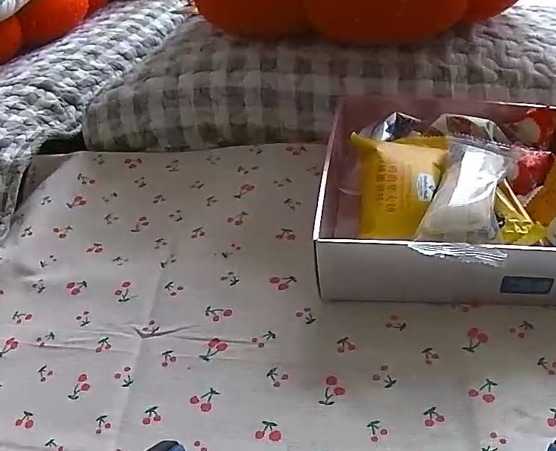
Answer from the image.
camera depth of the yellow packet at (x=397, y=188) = 337 mm
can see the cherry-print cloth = Yes
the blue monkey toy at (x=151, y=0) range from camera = Blue monkey toy not found
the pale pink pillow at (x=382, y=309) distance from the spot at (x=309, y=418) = Not in this picture
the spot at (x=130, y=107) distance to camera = 503 mm
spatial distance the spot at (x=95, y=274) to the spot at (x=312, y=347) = 178 mm
